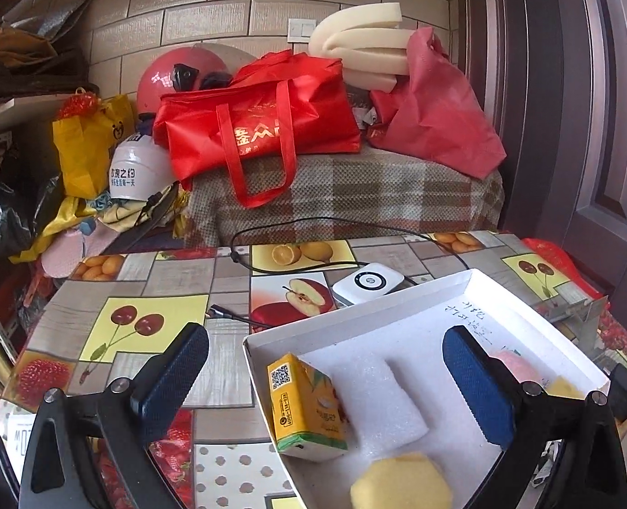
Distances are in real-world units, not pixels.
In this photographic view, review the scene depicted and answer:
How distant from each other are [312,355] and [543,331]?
26.3cm

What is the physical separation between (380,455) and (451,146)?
55.1 centimetres

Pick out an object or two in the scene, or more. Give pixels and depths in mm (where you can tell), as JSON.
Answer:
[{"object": "white tray", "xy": [357, 313], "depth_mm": 265}, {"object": "white foam block", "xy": [382, 398], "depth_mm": 195}, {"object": "yellow juice carton", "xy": [304, 407], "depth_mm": 158}, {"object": "table", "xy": [154, 281], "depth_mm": 357}, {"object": "black cable", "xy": [274, 223]}, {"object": "red bag", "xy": [260, 125], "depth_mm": 453}]

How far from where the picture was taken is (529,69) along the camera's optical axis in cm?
42.5

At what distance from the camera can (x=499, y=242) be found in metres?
0.469

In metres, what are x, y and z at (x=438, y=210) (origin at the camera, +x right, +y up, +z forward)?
(0.270, 0.094, 0.564)

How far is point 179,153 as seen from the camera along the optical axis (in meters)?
0.461

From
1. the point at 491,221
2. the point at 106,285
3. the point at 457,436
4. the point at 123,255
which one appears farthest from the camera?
the point at 491,221

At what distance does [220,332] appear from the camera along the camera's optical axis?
0.286 m

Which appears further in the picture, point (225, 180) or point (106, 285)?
point (225, 180)

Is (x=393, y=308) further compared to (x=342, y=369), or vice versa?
(x=393, y=308)

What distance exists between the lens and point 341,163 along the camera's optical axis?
1.719ft

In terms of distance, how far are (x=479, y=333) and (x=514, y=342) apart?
1.97 inches

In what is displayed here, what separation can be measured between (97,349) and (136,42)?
851 mm

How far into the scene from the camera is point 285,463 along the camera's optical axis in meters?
0.137

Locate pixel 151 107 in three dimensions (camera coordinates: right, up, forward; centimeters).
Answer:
(-35.9, 32.0, 48.5)

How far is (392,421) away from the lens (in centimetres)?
17.7

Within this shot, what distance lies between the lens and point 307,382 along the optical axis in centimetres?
18.2
